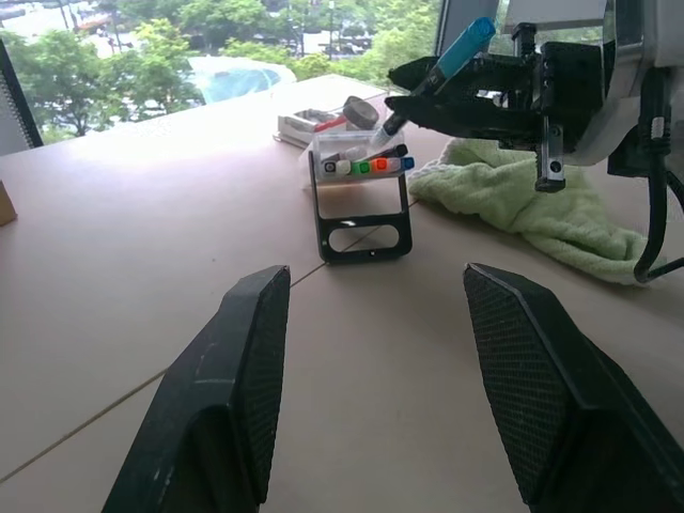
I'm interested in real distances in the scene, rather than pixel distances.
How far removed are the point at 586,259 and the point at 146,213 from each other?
384 millimetres

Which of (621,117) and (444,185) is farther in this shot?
(444,185)

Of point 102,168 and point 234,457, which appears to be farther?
point 102,168

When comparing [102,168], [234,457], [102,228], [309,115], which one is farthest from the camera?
[309,115]

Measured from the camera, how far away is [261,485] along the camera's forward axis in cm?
7.0

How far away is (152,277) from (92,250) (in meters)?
0.070

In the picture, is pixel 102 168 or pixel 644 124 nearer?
pixel 644 124

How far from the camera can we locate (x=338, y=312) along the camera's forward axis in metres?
0.301

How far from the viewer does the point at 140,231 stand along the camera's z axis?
36.4 centimetres

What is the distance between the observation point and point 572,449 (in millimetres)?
61

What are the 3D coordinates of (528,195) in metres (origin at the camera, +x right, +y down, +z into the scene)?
(0.171, -0.057, 0.381)

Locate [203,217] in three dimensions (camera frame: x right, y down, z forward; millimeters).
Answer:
(-125, -37, 385)

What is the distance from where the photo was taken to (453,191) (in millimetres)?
396

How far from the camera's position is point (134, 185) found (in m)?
0.435

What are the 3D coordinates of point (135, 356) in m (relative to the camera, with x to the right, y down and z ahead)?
(-0.124, 0.060, 0.253)

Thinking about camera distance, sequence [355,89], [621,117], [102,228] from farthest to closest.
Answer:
[355,89], [102,228], [621,117]

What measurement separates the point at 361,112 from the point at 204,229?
0.886 ft

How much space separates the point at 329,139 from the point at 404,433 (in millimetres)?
228

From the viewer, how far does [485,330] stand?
0.089m

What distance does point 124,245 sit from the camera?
1.132ft

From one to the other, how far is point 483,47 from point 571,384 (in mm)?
216

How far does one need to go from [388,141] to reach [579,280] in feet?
0.647

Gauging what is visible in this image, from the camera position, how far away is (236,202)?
1.350 ft
